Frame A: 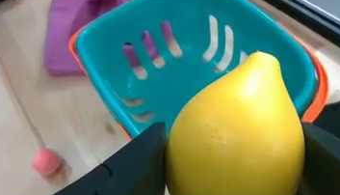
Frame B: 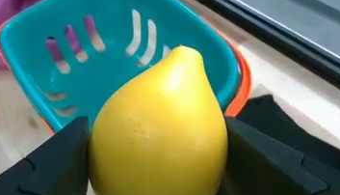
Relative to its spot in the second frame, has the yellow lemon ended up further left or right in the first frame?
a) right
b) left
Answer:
a)
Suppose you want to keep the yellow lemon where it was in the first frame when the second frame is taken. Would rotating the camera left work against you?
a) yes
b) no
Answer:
b)
